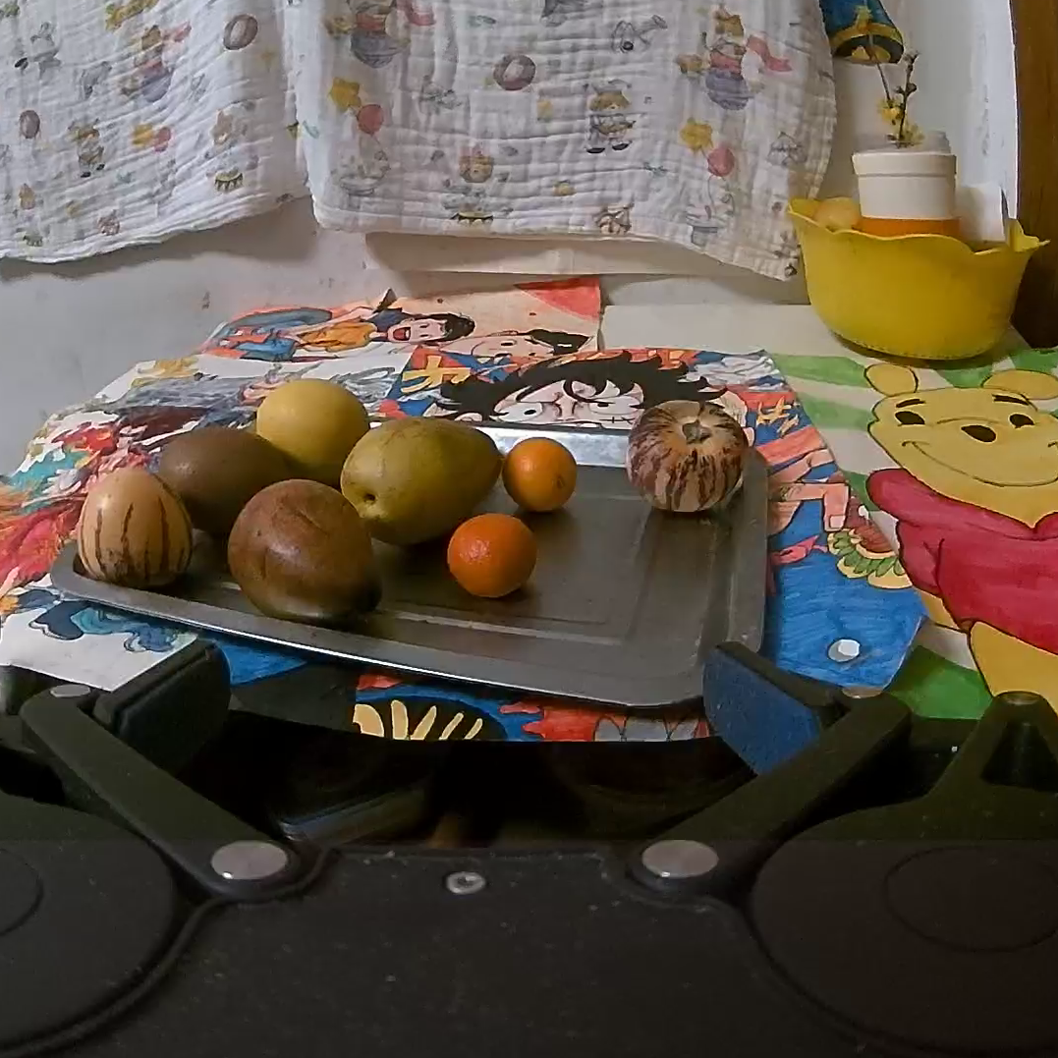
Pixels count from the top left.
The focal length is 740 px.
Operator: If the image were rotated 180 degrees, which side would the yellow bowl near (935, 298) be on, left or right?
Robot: Left.
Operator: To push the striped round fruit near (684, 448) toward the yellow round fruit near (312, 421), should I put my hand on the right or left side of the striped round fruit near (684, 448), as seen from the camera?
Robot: Right.
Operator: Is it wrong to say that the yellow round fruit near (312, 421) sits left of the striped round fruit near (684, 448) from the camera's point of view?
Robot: No.
